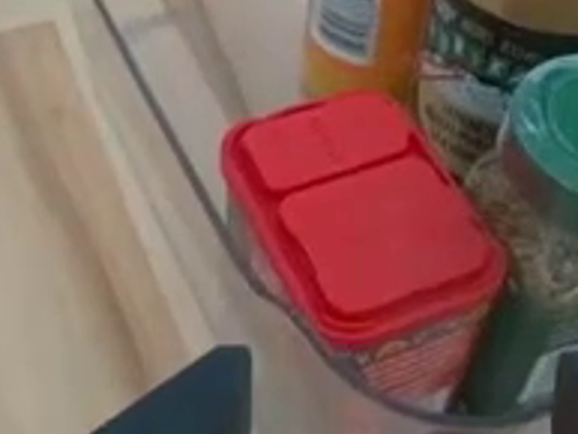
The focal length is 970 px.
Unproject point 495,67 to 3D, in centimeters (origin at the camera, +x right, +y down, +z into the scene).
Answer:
(5.6, -4.0, 25.9)

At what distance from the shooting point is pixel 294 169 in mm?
221

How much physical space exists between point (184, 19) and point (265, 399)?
0.546 feet

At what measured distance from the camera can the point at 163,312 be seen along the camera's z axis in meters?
0.30

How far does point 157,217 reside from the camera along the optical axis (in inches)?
12.56

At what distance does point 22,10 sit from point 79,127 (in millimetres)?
67

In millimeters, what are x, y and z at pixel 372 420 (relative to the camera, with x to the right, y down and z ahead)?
(20, 48, 229)

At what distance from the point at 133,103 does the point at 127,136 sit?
0.051 feet

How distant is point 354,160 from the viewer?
0.22 m

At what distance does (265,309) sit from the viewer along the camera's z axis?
0.980 feet

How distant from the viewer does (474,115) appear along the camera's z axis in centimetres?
27.5

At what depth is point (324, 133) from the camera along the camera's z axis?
0.23m

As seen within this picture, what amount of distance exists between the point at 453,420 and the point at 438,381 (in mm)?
18

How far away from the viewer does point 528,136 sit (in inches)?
7.75

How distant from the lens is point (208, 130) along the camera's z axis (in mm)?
343

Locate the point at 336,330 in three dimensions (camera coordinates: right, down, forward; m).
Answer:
(0.010, 0.023, 0.200)

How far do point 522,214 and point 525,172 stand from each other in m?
0.01
